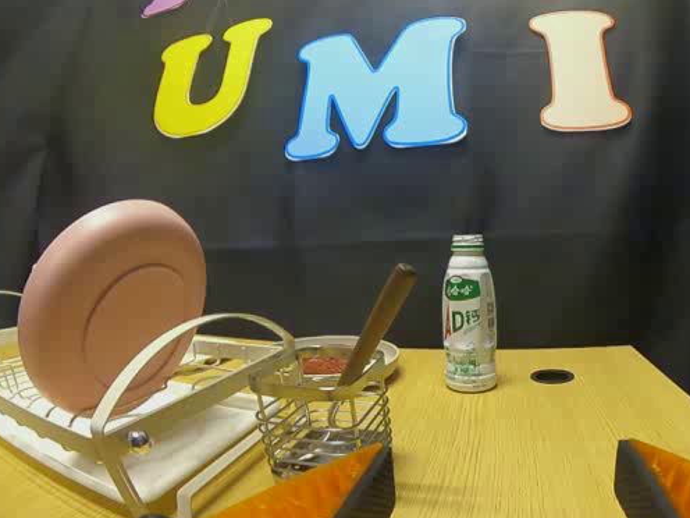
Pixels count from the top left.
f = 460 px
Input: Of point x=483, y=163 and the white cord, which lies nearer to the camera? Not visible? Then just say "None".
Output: None
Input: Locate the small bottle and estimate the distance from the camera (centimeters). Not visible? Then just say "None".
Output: x=468, y=314, 47.4 centimetres
